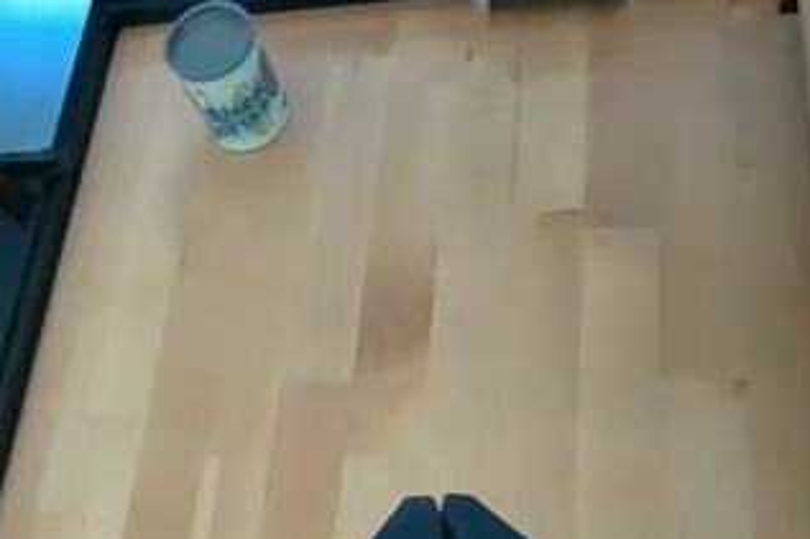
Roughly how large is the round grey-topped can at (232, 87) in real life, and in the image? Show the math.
Physical size ≈ 10.4 cm
Edge pixels: (192, 7), (262, 147)
Apparent size = √((262 − 192)² + (147 − 7)²) = 157 px
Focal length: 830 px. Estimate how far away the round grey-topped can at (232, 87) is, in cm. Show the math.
Depth = focal length × physical size ÷ apparent size = 830 × 10.4 ÷ 157 = 55.0 cm
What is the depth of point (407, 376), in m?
0.53
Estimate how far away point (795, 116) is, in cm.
52.5
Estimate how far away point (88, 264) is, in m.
0.62
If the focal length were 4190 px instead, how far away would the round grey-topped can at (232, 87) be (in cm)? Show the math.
Depth = focal length × physical size ÷ apparent size = 4190 × 10.4 ÷ 157 = 277.6 cm
